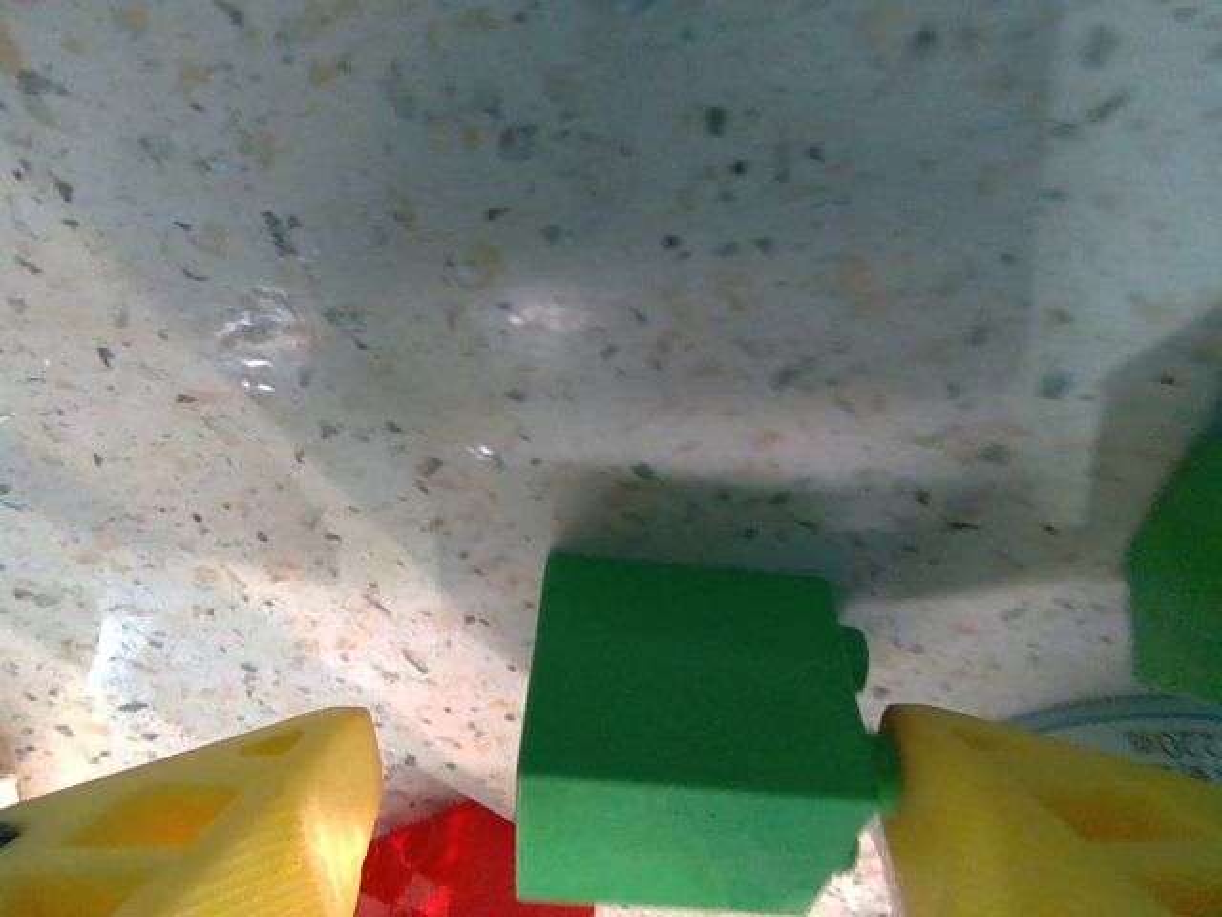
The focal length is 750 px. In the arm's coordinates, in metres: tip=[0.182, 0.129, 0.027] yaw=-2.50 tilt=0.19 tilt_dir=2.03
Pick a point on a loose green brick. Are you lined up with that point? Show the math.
Loose green brick: pixel (680, 715)
Going straight down, the gripper lands at: (624, 743)
Offset right in the picture: about 0.006 m
Offset up in the picture: about 0.012 m
Picture right, in the arm's axes = (cos(yaw), sin(yaw)) = (cos(-2.50), sin(-2.50)) = (-0.801, -0.598)
Picture up, in the arm's axes = (-sin(yaw), cos(yaw)) = (0.598, -0.801)
Move = offset right * picture right + offset up * picture up = 0.006 * (-0.801, -0.598) + 0.012 * (0.598, -0.801) = (0.002, -0.013) m
New position = tip + move = (0.182, 0.129) + (0.002, -0.013) = (0.184, 0.116) m
Distance to move = sqrt(0.002^2 + (-0.013)^2) = 0.013 m
Lined up (within 0.02 m)? 0.013 < 0.02, so yes
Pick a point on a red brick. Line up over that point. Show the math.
Red brick: pixel (432, 862)
Going straight down, the gripper lands at: (624, 743)
Offset right in the picture: about -0.037 m
Offset up in the picture: about -0.060 m
Picture right, in the arm's axes = (cos(yaw), sin(yaw)) = (cos(-2.50), sin(-2.50)) = (-0.801, -0.598)
Picture up, in the arm's axes = (-sin(yaw), cos(yaw)) = (0.598, -0.801)
Move = offset right * picture right + offset up * picture up = -0.037 * (-0.801, -0.598) + (-0.060) * (0.598, -0.801) = (-0.006, 0.070) m
New position = tip + move = (0.182, 0.129) + (-0.006, 0.070) = (0.176, 0.199) m
Distance to move = sqrt((-0.006)^2 + 0.070^2) = 0.070 m
Lined up before the move (within 0.02 m)? 0.070 >= 0.02, so no
